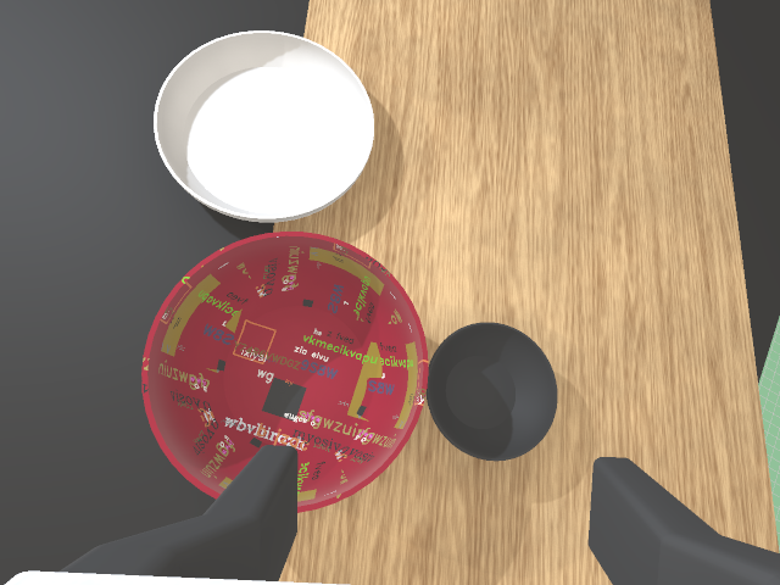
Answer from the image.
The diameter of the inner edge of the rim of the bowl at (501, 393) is 83 millimetres.
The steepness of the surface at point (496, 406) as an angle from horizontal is 0°.
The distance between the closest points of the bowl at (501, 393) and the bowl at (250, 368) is 12 millimetres.
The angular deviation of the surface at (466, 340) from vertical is 38°.
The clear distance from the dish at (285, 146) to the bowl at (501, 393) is 120 millimetres.
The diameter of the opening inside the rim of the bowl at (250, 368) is 141 millimetres.
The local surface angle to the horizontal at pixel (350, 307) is 51°.
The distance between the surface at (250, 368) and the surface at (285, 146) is 164 millimetres.
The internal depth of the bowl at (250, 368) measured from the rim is 64 millimetres.
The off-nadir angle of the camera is 17°.
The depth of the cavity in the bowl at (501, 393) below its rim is 24 millimetres.
